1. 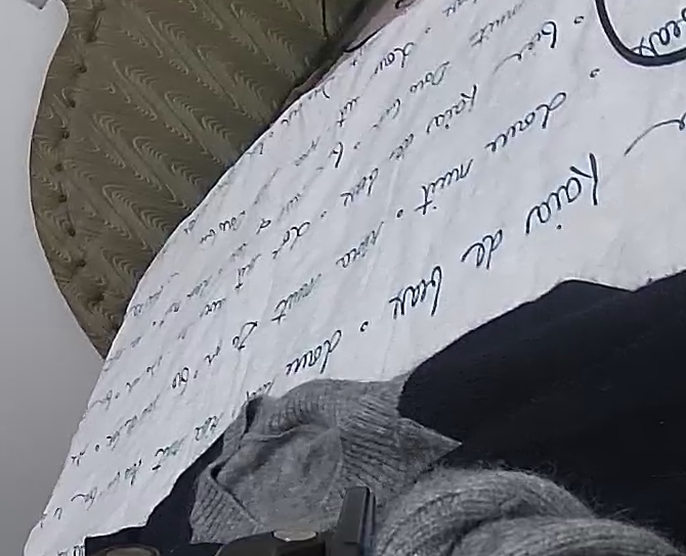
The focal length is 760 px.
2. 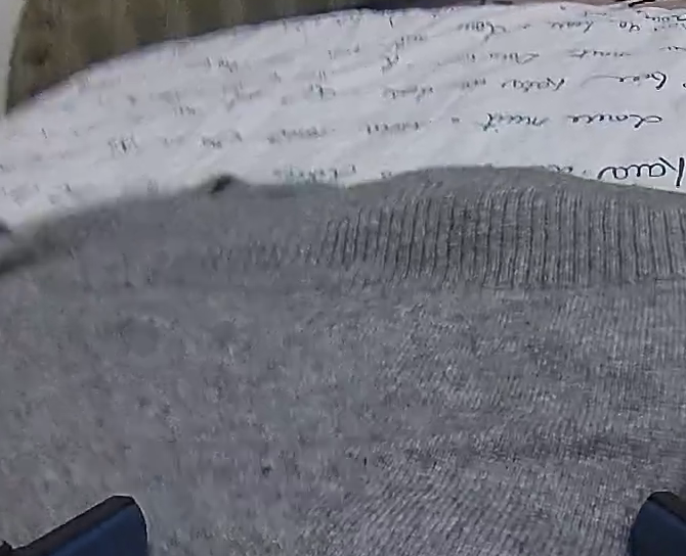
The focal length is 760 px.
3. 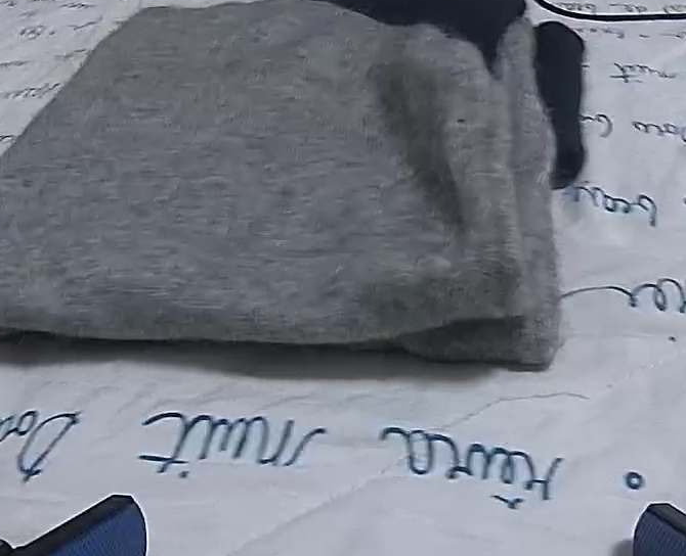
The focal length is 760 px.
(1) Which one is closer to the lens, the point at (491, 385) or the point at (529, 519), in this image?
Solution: point at (529, 519)
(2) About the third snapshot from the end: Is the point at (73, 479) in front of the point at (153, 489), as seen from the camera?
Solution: nope
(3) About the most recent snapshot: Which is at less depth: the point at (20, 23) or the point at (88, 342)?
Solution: point at (88, 342)
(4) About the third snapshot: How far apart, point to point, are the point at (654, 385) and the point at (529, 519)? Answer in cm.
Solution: 5.7
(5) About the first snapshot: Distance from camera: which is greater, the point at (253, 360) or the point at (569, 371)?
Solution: point at (253, 360)
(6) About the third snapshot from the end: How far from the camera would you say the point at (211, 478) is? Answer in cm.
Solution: 36.1
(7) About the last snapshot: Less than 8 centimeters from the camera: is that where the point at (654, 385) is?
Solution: nope
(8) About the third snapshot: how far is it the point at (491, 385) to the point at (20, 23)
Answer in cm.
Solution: 58.6
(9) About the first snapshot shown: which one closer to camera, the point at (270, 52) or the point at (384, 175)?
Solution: point at (384, 175)
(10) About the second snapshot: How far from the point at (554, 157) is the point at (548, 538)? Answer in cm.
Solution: 22.0
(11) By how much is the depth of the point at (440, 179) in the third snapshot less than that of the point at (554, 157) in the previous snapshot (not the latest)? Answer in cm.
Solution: 11.0
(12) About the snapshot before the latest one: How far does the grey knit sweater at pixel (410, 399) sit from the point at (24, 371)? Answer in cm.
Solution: 13.2
